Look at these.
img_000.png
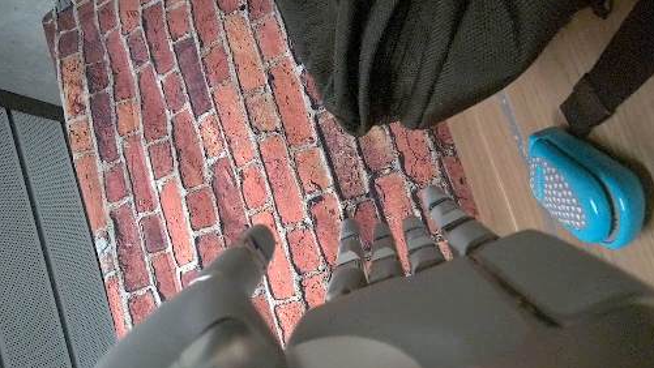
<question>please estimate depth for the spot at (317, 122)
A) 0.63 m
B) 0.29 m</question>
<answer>A</answer>
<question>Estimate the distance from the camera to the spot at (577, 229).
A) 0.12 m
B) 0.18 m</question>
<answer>B</answer>
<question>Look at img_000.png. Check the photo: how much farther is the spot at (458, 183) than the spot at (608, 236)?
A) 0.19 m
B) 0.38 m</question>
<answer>B</answer>
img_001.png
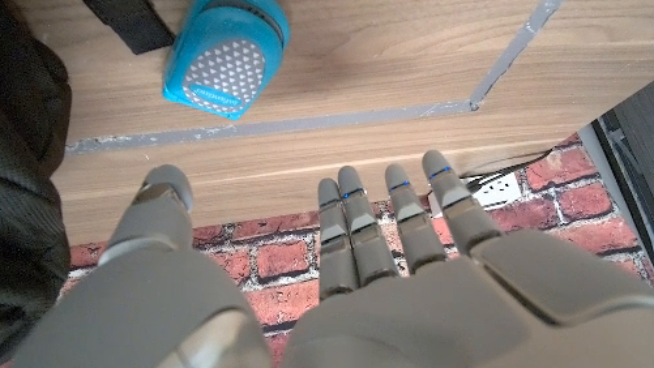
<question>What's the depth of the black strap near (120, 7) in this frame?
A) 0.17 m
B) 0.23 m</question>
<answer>A</answer>
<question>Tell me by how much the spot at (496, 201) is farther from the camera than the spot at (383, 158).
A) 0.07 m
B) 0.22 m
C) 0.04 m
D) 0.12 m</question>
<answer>D</answer>
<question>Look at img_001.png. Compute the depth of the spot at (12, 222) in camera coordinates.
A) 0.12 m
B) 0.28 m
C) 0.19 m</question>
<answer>A</answer>
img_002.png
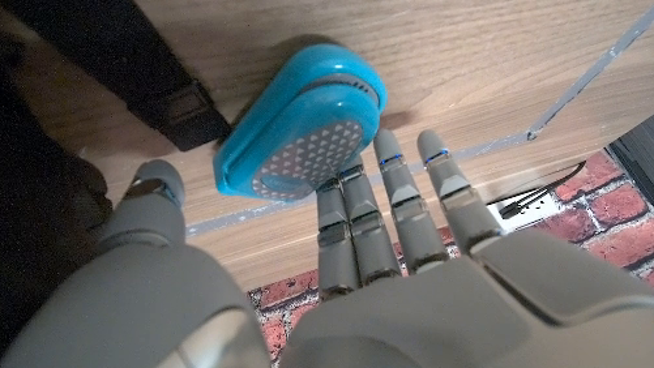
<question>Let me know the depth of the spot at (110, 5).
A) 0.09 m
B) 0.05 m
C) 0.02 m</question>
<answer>A</answer>
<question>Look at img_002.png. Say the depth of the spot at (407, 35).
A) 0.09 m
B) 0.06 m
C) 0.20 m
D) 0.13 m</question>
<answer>D</answer>
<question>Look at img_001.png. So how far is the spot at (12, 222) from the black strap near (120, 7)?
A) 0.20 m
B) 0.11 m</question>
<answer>B</answer>
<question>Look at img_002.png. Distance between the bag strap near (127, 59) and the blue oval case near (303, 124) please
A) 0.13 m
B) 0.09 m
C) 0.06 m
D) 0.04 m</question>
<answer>C</answer>
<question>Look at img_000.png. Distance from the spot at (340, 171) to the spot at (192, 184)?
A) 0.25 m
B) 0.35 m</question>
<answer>B</answer>
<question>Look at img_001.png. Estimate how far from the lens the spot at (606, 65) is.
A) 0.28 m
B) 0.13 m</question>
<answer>A</answer>
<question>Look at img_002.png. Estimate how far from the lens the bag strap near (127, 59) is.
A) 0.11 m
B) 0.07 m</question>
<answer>A</answer>
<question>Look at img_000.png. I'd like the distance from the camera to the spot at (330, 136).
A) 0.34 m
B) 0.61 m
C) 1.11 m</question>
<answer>B</answer>
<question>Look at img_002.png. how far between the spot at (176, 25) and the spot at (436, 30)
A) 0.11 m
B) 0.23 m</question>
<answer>A</answer>
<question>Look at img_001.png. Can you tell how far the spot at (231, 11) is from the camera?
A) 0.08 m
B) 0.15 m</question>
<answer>B</answer>
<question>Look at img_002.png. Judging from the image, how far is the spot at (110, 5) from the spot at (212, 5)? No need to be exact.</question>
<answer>0.03 m</answer>
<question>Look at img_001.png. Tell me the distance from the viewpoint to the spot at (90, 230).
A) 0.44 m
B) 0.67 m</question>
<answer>A</answer>
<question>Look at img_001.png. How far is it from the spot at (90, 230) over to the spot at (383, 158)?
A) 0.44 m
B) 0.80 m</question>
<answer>A</answer>
